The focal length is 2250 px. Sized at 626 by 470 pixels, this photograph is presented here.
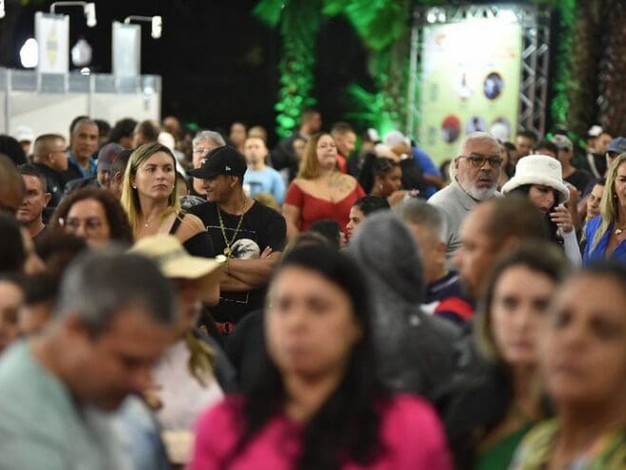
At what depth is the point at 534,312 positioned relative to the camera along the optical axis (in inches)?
225

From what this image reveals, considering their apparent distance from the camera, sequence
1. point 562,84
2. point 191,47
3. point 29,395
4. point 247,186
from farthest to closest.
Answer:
point 191,47
point 562,84
point 247,186
point 29,395

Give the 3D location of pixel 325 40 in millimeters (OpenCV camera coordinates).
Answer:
(277, -4173, 48348)

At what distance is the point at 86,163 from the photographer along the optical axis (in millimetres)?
20389

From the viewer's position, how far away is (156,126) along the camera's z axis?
68.8 ft

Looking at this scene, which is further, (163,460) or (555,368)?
(163,460)

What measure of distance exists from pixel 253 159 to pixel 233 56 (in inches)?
1079

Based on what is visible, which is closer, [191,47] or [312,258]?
[312,258]

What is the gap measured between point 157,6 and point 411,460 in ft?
145

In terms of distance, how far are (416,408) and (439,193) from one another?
7.21 m

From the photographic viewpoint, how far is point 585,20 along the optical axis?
36.9m

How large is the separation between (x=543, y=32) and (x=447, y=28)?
6.47 ft

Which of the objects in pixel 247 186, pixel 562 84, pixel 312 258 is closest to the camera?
pixel 312 258

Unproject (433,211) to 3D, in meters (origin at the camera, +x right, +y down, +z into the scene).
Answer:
(0.44, -0.08, 8.13)

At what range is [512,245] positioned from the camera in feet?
22.4

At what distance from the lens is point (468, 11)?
120 ft

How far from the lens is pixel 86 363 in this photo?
4608 mm

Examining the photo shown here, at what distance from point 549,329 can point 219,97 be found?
45.0 metres

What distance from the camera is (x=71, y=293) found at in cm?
473

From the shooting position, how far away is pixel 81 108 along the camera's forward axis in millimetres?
32572

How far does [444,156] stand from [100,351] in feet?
107

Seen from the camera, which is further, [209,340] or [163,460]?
[209,340]

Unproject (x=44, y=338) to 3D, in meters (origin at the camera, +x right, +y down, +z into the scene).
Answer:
(-0.56, 0.22, 4.71)
